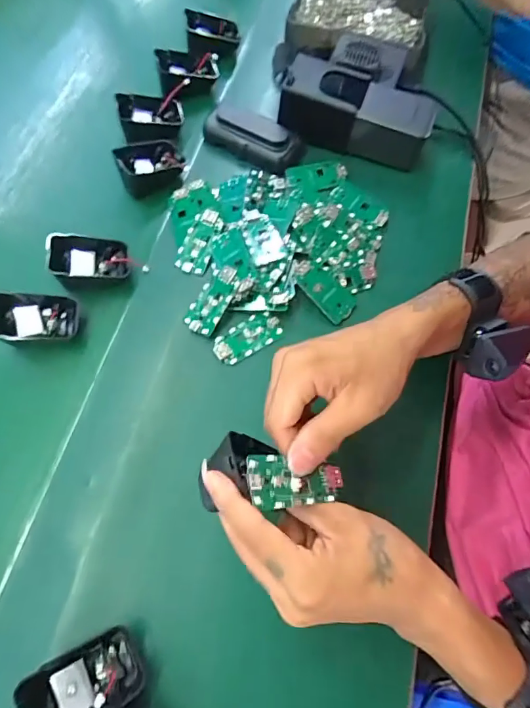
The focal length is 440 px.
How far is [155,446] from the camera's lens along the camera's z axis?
0.356 m

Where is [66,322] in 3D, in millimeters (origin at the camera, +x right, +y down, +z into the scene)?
(-180, -29, 395)

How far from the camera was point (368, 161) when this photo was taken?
1.561 ft

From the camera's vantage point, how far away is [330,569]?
23.6 cm

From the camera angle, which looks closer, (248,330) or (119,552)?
(119,552)

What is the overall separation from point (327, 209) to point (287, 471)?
0.273 meters

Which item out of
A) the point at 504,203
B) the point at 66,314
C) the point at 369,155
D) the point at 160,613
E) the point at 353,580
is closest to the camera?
the point at 353,580

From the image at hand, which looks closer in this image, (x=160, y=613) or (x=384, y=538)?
(x=384, y=538)

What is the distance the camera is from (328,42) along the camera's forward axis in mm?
521

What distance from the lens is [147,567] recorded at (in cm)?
32.3

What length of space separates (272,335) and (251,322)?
0.023 m

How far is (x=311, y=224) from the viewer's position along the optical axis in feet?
1.390

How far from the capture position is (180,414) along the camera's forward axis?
36.7 centimetres

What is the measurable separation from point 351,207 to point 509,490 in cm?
31.0

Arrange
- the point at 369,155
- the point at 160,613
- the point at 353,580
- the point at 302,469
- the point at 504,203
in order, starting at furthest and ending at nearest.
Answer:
the point at 504,203 > the point at 369,155 > the point at 160,613 > the point at 302,469 > the point at 353,580

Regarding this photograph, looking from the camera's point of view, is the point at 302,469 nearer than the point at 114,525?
Yes

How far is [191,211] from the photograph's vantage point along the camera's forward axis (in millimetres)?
433

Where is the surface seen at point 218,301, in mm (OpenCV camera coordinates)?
(-42, -47, 392)

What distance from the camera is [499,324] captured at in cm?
33.7

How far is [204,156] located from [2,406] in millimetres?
809

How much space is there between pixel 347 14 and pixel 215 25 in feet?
0.537

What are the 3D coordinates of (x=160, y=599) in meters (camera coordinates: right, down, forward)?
(-0.076, 0.177, 0.315)

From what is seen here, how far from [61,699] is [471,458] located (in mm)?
377
